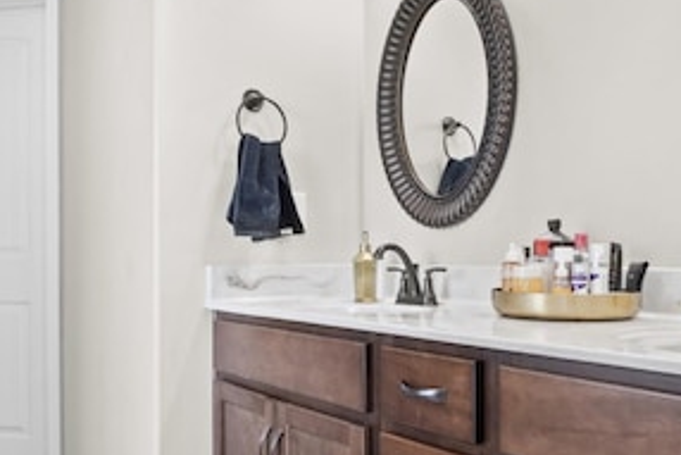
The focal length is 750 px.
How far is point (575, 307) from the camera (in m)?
1.551
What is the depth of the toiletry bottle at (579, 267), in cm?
165.0
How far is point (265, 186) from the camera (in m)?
2.156
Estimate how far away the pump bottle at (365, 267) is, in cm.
222.1
